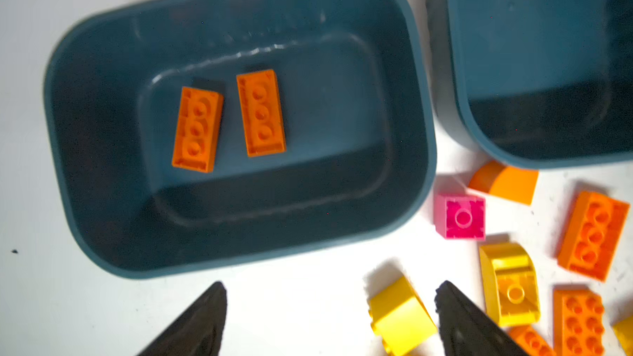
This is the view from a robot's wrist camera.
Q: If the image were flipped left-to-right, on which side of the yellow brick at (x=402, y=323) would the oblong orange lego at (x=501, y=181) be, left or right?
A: Left.
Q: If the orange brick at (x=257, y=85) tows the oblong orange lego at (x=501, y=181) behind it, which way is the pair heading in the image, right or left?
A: Left.
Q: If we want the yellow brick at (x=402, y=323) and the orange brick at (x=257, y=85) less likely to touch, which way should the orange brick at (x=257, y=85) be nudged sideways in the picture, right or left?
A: Left.
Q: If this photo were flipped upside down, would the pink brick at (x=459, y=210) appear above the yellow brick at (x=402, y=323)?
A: No.
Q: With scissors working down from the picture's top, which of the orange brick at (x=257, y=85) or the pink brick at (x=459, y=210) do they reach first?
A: The orange brick.
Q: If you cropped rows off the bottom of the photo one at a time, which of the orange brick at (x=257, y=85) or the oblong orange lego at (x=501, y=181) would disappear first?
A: The oblong orange lego.
